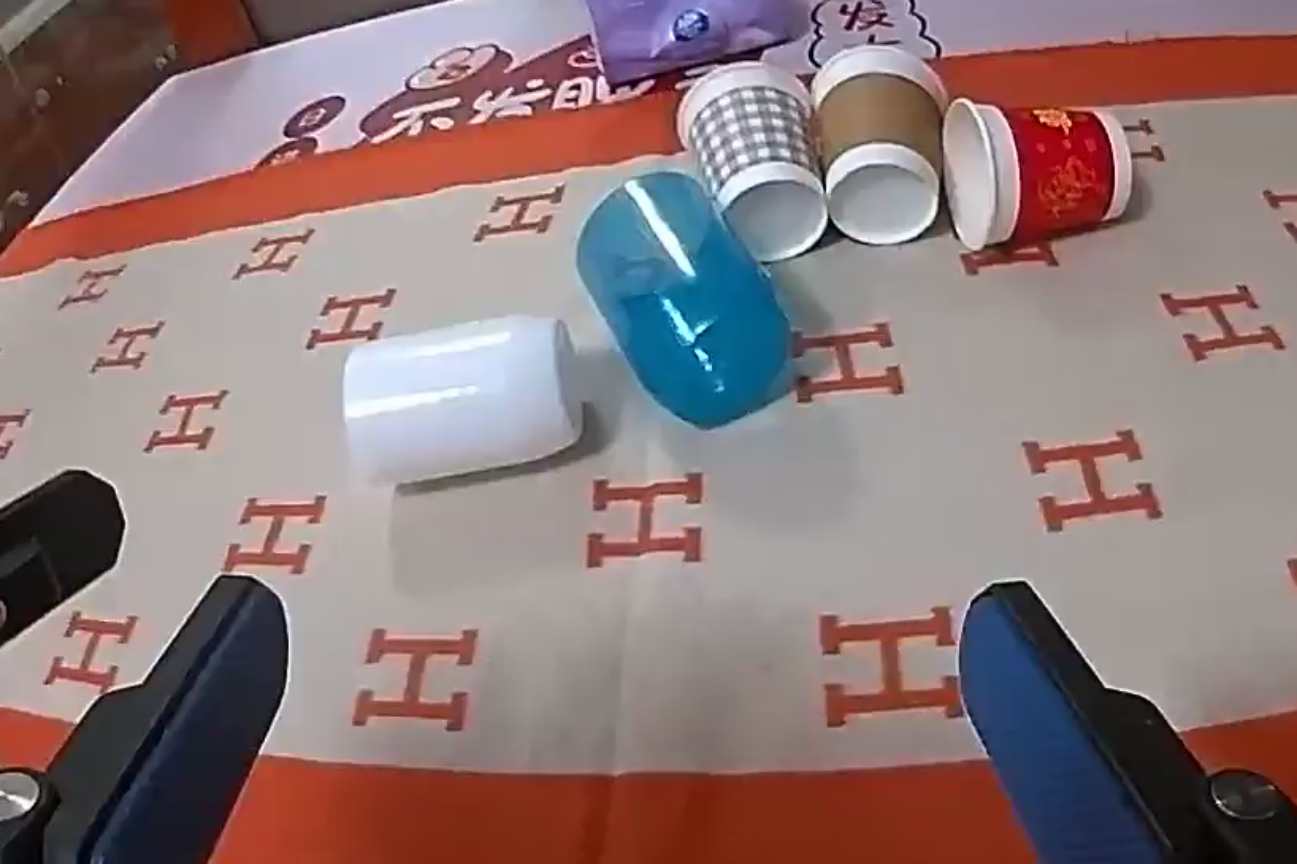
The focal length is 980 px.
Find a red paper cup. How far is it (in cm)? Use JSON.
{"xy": [1025, 175], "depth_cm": 41.0}
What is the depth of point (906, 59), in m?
0.473
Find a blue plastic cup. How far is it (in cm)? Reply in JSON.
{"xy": [700, 324], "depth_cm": 38.7}
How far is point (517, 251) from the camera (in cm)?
54.6
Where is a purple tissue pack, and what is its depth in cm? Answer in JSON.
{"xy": [690, 2], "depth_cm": 64.3}
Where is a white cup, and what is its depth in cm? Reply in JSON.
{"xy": [479, 395], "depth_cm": 39.3}
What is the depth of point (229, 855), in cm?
30.5
